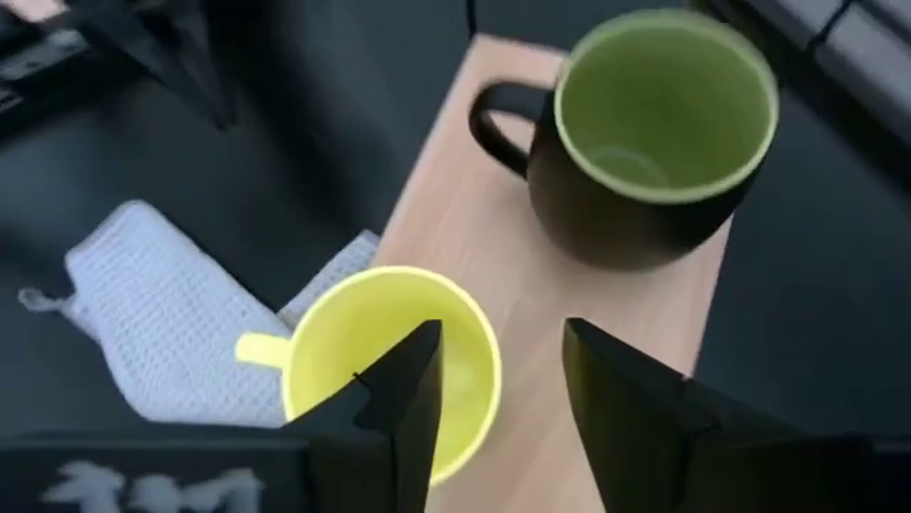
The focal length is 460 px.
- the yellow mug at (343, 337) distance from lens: 8.1 inches
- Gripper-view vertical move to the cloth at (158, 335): Down
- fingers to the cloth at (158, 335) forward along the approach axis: 7.2 inches
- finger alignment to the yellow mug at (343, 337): Left: 2.4 inches and down: 2.0 inches
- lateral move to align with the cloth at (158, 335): Left: 8.6 inches
